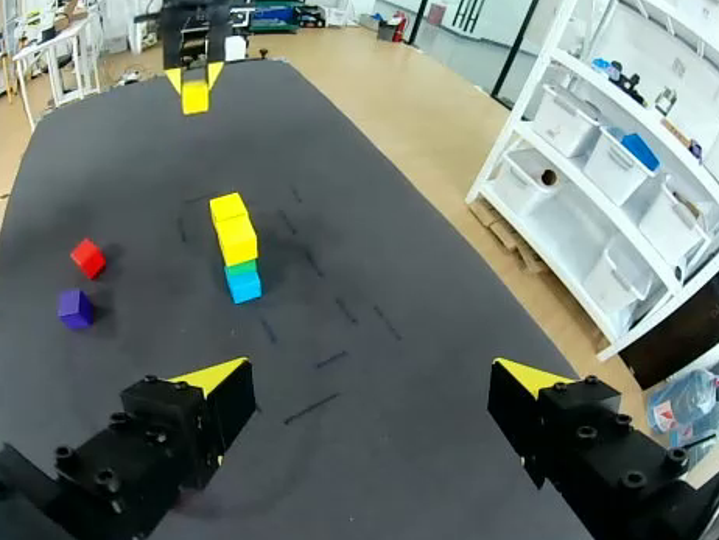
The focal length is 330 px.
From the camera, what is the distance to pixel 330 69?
2.431 meters

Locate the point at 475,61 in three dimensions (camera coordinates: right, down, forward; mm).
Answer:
(1223, -2247, 2873)

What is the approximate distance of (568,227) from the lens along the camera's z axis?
4.907 ft

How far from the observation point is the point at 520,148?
1.474m

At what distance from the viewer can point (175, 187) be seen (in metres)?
0.406

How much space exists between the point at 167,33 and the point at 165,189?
0.224m

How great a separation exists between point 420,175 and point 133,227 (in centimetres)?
163.2

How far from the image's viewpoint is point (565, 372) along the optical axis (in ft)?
1.157

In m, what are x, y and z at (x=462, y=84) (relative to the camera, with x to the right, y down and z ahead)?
(1.044, -1.904, 2.882)

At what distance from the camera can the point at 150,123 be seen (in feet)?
1.575

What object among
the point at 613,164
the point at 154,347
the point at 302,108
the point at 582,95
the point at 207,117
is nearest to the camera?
the point at 154,347

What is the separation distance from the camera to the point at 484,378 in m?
0.333

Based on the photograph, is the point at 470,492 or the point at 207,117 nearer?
the point at 470,492

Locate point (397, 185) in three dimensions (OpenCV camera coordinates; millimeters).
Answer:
(59, -131, 500)

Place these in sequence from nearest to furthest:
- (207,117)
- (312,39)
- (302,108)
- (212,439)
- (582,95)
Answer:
(212,439), (207,117), (302,108), (582,95), (312,39)

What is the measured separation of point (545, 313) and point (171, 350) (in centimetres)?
151.2

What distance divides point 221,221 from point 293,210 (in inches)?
6.14

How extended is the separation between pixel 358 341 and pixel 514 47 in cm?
340.6

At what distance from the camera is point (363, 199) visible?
1.524 ft

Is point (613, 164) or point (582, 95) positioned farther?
point (582, 95)

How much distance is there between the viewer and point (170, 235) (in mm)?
359

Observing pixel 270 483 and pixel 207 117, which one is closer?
pixel 270 483

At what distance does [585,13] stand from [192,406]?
7.180 feet
